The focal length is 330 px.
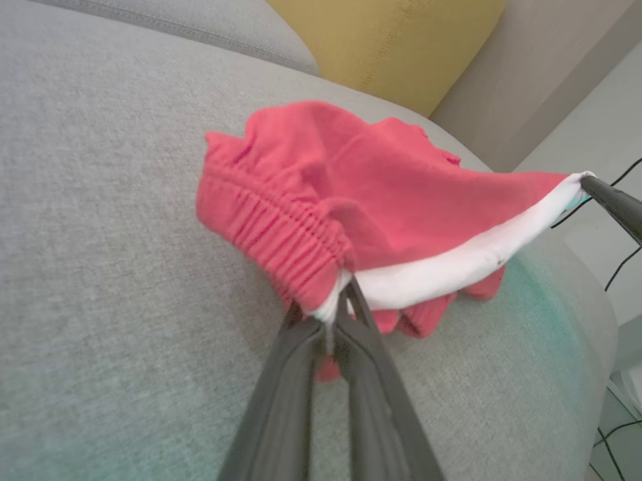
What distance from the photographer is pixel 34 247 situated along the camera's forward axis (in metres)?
0.10

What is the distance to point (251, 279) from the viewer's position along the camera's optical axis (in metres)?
0.14

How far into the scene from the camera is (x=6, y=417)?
76 millimetres

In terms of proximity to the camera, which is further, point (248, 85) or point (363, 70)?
point (363, 70)

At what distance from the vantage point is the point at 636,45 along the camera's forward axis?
74.2 cm

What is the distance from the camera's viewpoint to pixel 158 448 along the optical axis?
8.8cm

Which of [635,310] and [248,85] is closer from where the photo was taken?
[248,85]

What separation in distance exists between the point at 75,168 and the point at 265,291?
0.296 ft

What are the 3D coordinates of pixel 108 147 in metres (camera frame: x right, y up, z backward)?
(-0.094, 0.041, -0.146)

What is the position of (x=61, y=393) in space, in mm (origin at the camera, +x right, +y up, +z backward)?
(-70, -41, -84)

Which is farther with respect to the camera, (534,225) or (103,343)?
(534,225)

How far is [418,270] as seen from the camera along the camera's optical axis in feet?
0.46

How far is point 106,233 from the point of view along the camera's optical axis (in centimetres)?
12.0

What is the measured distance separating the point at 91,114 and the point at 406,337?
18.8 cm

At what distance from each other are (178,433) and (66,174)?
0.11 meters

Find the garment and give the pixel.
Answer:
[368, 194]

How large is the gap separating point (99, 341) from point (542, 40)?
0.89 meters

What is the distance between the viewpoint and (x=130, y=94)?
18.1cm
